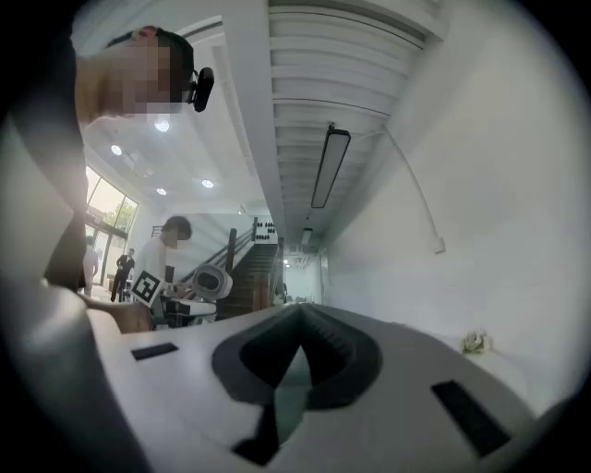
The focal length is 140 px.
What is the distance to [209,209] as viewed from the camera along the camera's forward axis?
4324mm

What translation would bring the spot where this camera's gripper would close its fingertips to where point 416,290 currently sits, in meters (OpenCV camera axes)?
(0.904, 0.387, 0.729)

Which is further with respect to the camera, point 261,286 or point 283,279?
point 283,279

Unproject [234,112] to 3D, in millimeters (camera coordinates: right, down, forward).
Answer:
(-1207, -2234, 1918)

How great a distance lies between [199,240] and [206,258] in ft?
1.41

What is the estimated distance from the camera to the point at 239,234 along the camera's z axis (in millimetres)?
4729

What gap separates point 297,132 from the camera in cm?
129.4

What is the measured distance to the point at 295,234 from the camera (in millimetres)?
4351

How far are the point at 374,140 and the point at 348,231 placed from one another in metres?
1.48

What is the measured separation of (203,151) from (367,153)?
3520 mm

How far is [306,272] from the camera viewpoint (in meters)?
6.01

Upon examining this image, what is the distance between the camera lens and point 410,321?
82.6 cm

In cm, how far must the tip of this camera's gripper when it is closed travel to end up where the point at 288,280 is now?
603.9

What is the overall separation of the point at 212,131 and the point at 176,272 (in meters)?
2.82

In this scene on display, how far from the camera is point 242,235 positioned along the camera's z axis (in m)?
4.97

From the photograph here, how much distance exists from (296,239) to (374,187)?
3.60 meters

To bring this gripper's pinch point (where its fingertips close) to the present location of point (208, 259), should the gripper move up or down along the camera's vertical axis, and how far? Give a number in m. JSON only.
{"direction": "down", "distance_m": 0.505}

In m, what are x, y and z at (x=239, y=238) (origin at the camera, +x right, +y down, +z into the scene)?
(-2.166, 0.192, 4.757)

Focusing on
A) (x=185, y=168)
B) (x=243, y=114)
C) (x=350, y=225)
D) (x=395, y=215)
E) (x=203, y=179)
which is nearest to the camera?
(x=243, y=114)

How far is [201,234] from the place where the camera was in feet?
8.34

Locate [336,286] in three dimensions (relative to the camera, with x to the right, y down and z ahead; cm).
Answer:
(83.0, 120.0, 294.1)

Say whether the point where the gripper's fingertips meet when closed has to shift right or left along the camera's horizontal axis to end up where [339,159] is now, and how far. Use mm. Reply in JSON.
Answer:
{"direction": "right", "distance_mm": 383}

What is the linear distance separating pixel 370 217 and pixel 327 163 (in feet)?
2.81

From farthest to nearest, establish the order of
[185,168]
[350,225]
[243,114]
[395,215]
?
[185,168] > [350,225] > [395,215] > [243,114]

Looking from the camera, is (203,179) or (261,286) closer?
(261,286)

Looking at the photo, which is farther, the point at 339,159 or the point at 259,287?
the point at 259,287

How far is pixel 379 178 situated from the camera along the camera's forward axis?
1.36 metres
